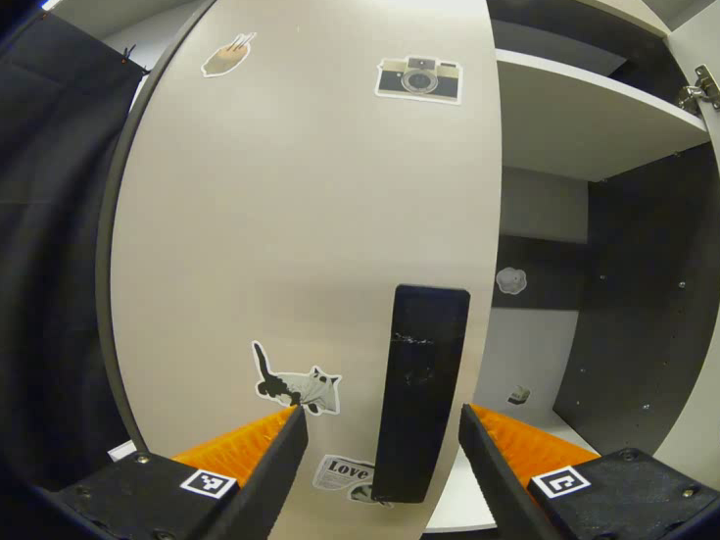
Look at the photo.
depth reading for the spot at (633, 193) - 11.0 in
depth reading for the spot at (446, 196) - 5.9 in
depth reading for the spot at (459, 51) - 5.6 in
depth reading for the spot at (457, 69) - 5.6 in
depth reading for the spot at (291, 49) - 6.2 in
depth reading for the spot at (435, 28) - 5.6 in
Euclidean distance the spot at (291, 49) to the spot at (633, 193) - 16.6 in
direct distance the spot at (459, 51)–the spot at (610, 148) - 9.4 in
